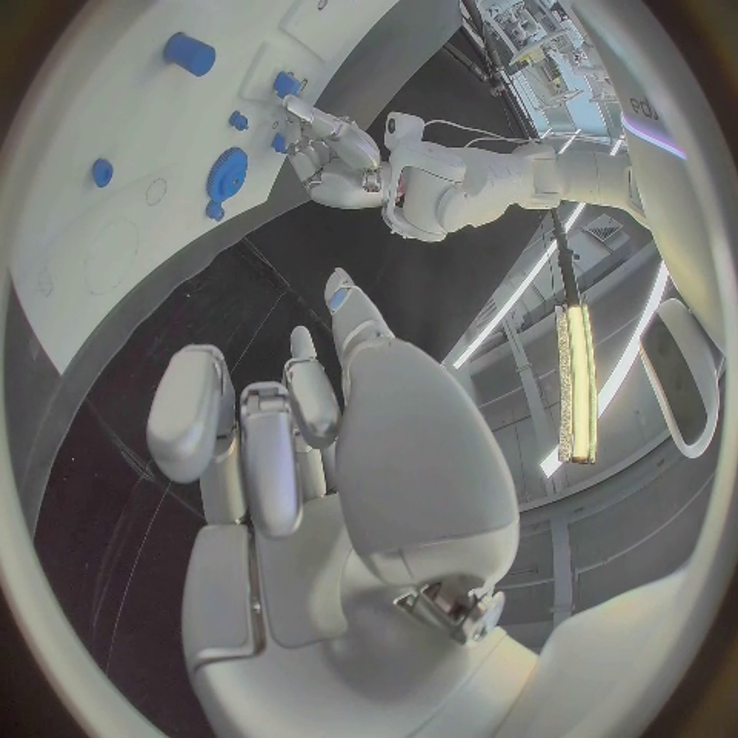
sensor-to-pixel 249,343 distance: 0.80 m
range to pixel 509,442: 2.17 m
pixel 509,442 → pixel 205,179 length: 3.01 m
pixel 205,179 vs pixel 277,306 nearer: pixel 205,179
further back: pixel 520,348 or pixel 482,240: pixel 520,348
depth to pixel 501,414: 2.40 m
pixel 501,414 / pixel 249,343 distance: 2.90 m
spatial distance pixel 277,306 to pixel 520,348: 2.58 m
